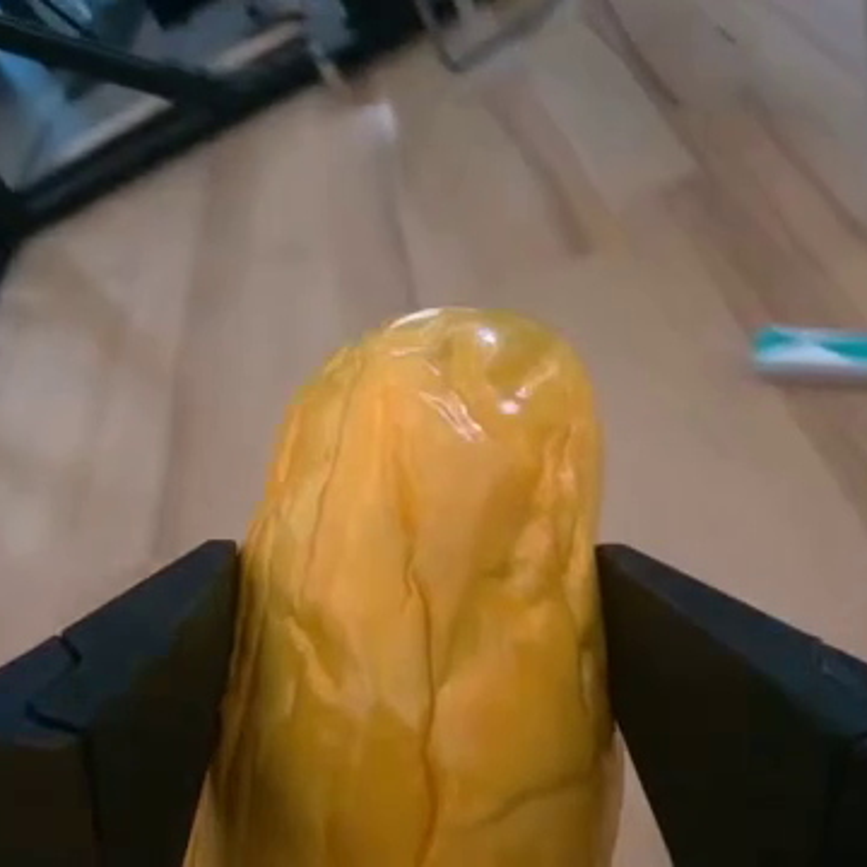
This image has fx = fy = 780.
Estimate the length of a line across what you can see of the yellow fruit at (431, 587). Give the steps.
True size ~ 4.4 cm
Opposite edges: (244, 587), (596, 587)
Size in pixels = 596 - 244 = 352 px
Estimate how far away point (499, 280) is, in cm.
35.0
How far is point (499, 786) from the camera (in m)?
0.09
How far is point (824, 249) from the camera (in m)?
0.28
